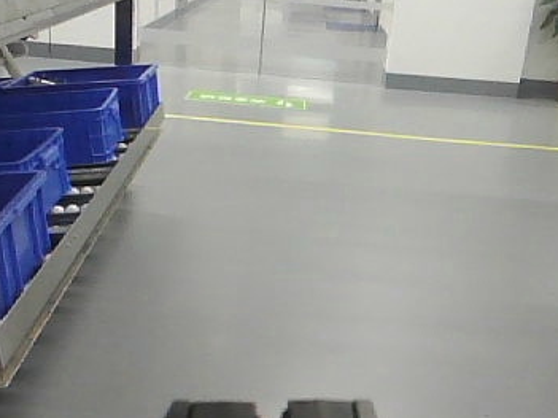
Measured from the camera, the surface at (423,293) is 94.9 in away.
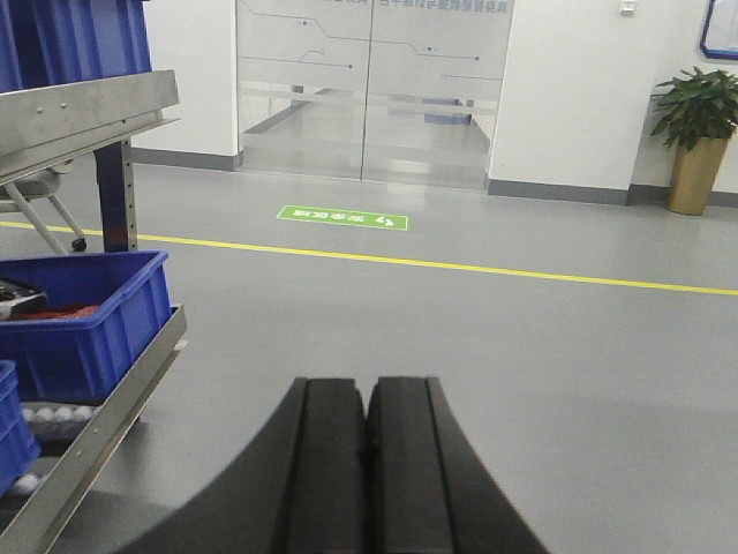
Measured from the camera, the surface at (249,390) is 66.4 in away.
